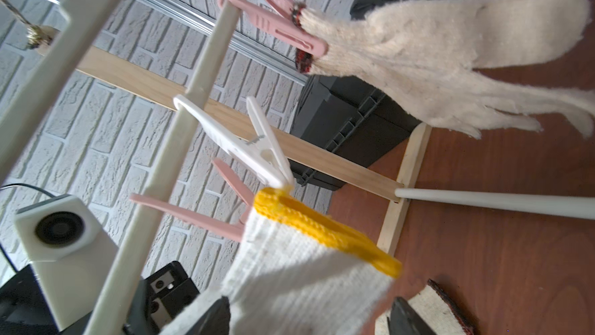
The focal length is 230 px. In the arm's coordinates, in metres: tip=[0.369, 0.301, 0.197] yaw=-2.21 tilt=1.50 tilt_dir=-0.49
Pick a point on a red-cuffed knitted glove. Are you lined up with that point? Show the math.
Red-cuffed knitted glove: at (417, 55)
Going straight down, the gripper lands at: (311, 311)
Offset right in the image ≈ 0.096 m
Offset up in the image ≈ 0.099 m
Image right, in the arm's axes = (cos(yaw), sin(yaw)) = (cos(-2.21), sin(-2.21)) = (-0.597, -0.803)
Image up, in the arm's axes = (-sin(yaw), cos(yaw)) = (0.803, -0.597)
Move = offset right · image right + offset up · image up = 0.096 · (-0.597, -0.803) + 0.099 · (0.803, -0.597) = (0.022, -0.136) m
Goal = tip + move = (0.369, 0.301) + (0.022, -0.136) = (0.391, 0.165) m
Distance to move = √(0.022² + (-0.136)²) = 0.138 m
Lined up (within 0.02 m)? 0.138 ≥ 0.02, so no
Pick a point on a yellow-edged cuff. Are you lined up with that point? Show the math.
Yellow-edged cuff: at (306, 264)
Going straight down, the gripper lands at: (311, 311)
Offset right in the image ≈ 0.018 m (measured in the arm's xy plane; from this camera angle, the point appears left of the landing spot)
Offset up in the image ≈ 0.007 m
Image right, in the arm's axes = (cos(yaw), sin(yaw)) = (cos(-2.21), sin(-2.21)) = (-0.597, -0.803)
Image up, in the arm's axes = (-sin(yaw), cos(yaw)) = (0.803, -0.597)
Move = offset right · image right + offset up · image up = 0.018 · (-0.597, -0.803) + 0.007 · (0.803, -0.597) = (-0.005, -0.019) m
Goal = tip + move = (0.369, 0.301) + (-0.005, -0.019) = (0.364, 0.282) m
Distance to move = √((-0.005)² + (-0.019)²) = 0.01965 m
Lined up (within 0.02 m)? 0.01965 < 0.02, so yes
